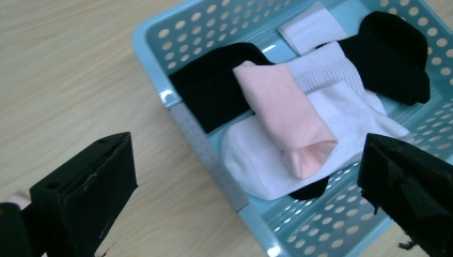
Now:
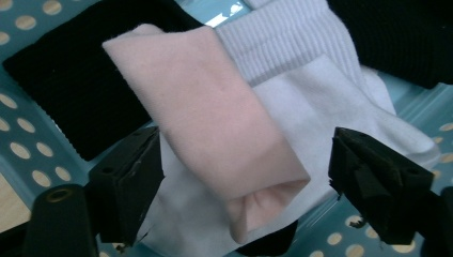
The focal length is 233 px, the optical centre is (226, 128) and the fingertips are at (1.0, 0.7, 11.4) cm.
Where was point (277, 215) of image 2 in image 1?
[316, 170]
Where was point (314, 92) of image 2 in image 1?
[338, 100]
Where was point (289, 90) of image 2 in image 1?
[323, 99]
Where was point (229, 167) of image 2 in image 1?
[295, 131]
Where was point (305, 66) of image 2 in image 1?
[332, 86]
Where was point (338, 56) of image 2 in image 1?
[351, 82]
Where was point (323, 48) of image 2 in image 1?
[342, 77]
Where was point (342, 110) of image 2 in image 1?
[354, 111]
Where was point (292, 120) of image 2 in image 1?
[325, 116]
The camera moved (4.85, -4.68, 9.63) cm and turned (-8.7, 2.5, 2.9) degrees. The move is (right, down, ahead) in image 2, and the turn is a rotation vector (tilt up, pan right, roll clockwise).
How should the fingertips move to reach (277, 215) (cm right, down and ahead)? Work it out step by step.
Same point in image 1: (316, 170)
Lens distortion: small
With the camera's turn undone = (316, 170) rotated by (8.7, -2.5, -2.9) degrees = (304, 130)
Parallax in y = 130 - 215 = -85 px
Pixels from centre = 130 - 128 = 2 px
Depth = (focal length * move down - pixels from centre * move ahead) / parallax = (233 * (-4.68) - 2 * 9.63) / (-85) = (-1090.44 - 19.26) / (-85) = -1109.7 / (-85) = 13.1 cm
Right of the camera = (x - centre x) * depth / focal length = (277 - 226) * 13.1 / 233 = 2.9 cm
Down from the camera = (y - centre y) * depth / focal length = (215 - 128) * 13.1 / 233 = 4.9 cm
Offset = (right, down, depth) - fingertips = (2.9, 4.9, 13.1) - (1.0, 0.7, 11.4) = (1.9, 4.2, 1.7) cm
Between the fingers? no
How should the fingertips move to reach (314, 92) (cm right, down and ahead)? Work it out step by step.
Same point in image 1: (338, 100)
Lens distortion: small
With the camera's turn undone = (338, 100) rotated by (8.7, -2.5, -2.9) degrees = (327, 59)
Parallax in y = 59 - 92 = -33 px
Pixels from centre = 59 - 128 = -69 px
Depth = (focal length * move down - pixels from centre * move ahead) / parallax = (233 * (-4.68) - (-69) * 9.63) / (-33) = (-1090.44 - (-664.47)) / (-33) = -425.97 / (-33) = 12.9 cm
Right of the camera = (x - centre x) * depth / focal length = (314 - 226) * 12.9 / 233 = 4.9 cm
Down from the camera = (y - centre y) * depth / focal length = (92 - 128) * 12.9 / 233 = -2.0 cm
Offset = (right, down, depth) - fingertips = (4.9, -2.0, 12.9) - (1.0, 0.7, 11.4) = (3.9, -2.7, 1.5) cm
Between the fingers? no
